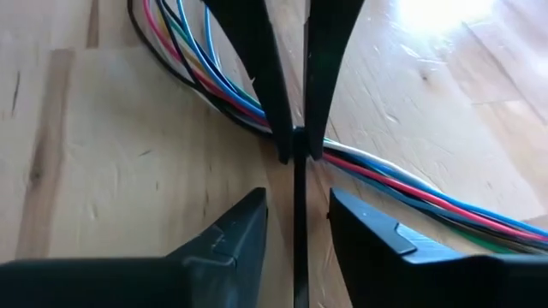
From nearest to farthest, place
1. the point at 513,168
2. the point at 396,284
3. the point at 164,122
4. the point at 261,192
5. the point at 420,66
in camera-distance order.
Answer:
1. the point at 396,284
2. the point at 261,192
3. the point at 164,122
4. the point at 513,168
5. the point at 420,66

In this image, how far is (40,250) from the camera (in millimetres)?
91

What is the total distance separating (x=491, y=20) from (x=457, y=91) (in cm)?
10.0

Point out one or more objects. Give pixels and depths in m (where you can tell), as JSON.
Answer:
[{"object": "thin black strip", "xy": [299, 223], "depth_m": 0.110}, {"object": "coloured cables", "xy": [410, 188]}]

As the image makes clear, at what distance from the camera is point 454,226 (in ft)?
0.401

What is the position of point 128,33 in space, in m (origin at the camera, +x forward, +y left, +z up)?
(0.142, 0.074, 0.063)

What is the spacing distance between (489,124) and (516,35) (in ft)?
0.361

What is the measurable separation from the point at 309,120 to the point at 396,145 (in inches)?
2.38

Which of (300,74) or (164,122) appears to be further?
(300,74)

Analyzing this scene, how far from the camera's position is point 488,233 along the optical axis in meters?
0.123

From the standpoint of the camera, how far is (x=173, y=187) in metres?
0.108

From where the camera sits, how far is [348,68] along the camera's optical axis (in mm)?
158

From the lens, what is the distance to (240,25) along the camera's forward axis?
0.084 metres

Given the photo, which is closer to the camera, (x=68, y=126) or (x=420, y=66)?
(x=68, y=126)

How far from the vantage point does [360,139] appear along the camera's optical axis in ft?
0.445

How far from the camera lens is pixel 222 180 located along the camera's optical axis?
0.114 m

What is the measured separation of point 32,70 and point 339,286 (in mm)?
157

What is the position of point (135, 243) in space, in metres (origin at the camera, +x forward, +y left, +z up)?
(0.097, 0.048, -0.031)
